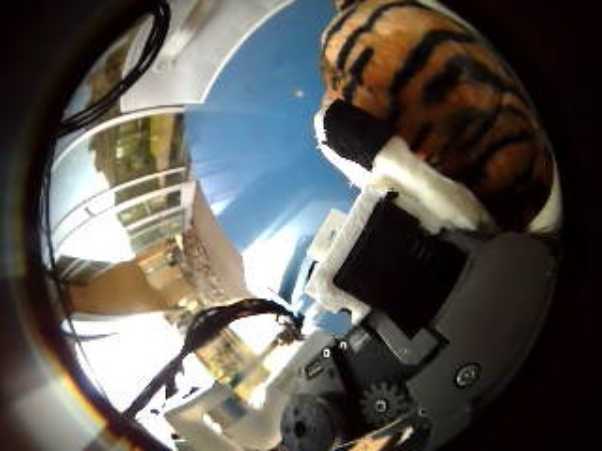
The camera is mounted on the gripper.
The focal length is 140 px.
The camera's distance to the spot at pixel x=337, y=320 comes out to 17.4 cm.
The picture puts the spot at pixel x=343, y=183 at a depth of 10.9 cm.
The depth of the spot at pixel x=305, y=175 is 12.7 cm.
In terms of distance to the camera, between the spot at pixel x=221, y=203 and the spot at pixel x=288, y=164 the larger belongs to the spot at pixel x=221, y=203.
